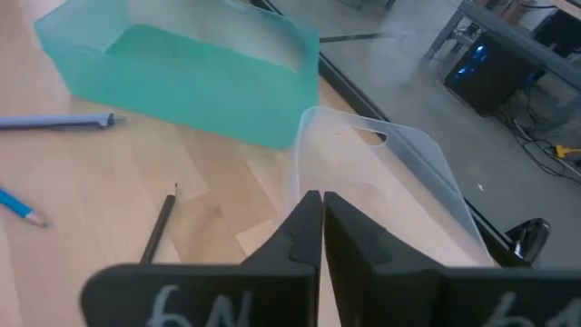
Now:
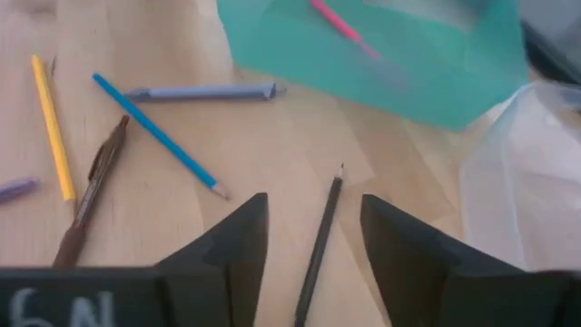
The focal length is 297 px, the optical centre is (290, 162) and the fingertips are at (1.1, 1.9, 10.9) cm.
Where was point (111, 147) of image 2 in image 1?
out of view
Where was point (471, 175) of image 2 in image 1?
[286, 182]
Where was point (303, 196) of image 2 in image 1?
[134, 216]
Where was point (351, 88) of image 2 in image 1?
[188, 116]
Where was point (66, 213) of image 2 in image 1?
out of view
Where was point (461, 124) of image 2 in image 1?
[284, 143]
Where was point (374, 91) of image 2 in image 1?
[208, 117]
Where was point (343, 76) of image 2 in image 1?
[178, 105]
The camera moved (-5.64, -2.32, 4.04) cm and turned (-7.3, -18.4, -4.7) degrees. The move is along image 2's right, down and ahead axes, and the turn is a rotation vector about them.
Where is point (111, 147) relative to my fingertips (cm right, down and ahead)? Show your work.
Match in image 1: out of view, so can't triangulate
Depth ~ 23.5 cm
Right of the camera ~ -14.4 cm
Down from the camera ~ -1.2 cm
Offset = (right, down, depth) - fingertips = (-14.4, -1.2, 23.5) - (1.1, 1.9, 10.9) = (-15.5, -3.1, 12.6) cm
Between the fingers? no
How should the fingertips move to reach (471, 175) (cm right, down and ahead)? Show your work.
Match in image 1: (286, 182)
Lens distortion: small
With the camera's turn undone = (286, 182) rotated by (7.3, 18.4, 4.7) degrees = (384, 148)
Shift in x = 384 - 471 = -87 px
Pixels from centre = 384 - 290 = 94 px
Depth = (focal length * move right - pixels from centre * move ahead) / shift = (297 * (-5.64) - 94 * 4.04) / (-87) = (-1675.08 - 379.76) / (-87) = -2054.84 / (-87) = 23.6 cm
Right of the camera ~ 14.5 cm
Down from the camera ~ 1.1 cm
Offset = (right, down, depth) - fingertips = (14.5, 1.1, 23.6) - (1.1, 1.9, 10.9) = (13.4, -0.8, 12.7) cm
Between the fingers? no
